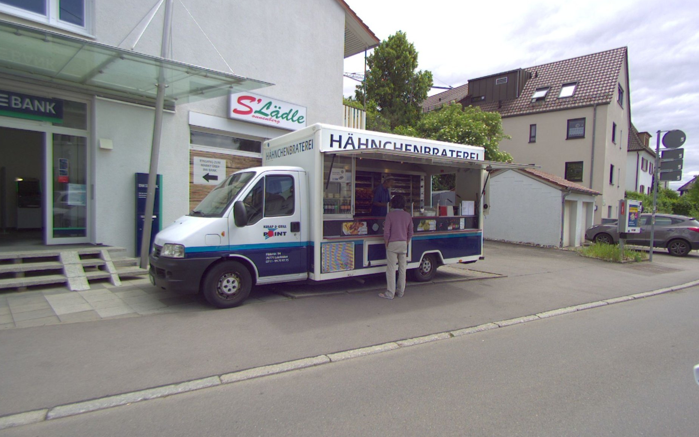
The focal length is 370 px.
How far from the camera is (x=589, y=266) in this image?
34.0 ft

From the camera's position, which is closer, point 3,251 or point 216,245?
point 216,245

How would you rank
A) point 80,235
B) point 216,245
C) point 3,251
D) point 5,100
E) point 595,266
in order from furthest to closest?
point 595,266, point 80,235, point 5,100, point 3,251, point 216,245

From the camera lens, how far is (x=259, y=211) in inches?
216

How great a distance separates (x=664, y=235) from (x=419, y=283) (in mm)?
14598

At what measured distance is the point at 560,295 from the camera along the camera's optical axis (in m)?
6.94

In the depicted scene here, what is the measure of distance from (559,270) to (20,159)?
15008mm

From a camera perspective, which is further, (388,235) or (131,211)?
(131,211)

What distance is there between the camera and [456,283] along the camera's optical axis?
725 centimetres

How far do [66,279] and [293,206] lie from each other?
12.6ft

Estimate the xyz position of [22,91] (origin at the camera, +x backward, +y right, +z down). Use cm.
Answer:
(-701, -615, -228)

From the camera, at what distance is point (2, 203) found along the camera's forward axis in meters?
10.3

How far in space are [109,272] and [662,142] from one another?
623 inches

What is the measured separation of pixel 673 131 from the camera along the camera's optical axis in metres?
11.8

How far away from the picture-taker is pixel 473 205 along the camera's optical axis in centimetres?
823

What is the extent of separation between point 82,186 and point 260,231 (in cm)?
495

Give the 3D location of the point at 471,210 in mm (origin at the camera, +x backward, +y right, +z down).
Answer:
(-8354, 2748, -174)

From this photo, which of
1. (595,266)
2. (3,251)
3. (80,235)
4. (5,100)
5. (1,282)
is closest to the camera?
(1,282)

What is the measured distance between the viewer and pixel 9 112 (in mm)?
6937

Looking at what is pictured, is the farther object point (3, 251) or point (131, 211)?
point (131, 211)

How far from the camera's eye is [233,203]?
5.11 meters

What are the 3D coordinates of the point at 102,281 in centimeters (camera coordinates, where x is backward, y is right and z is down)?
(-631, -419, 102)

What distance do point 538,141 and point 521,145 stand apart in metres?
1.19
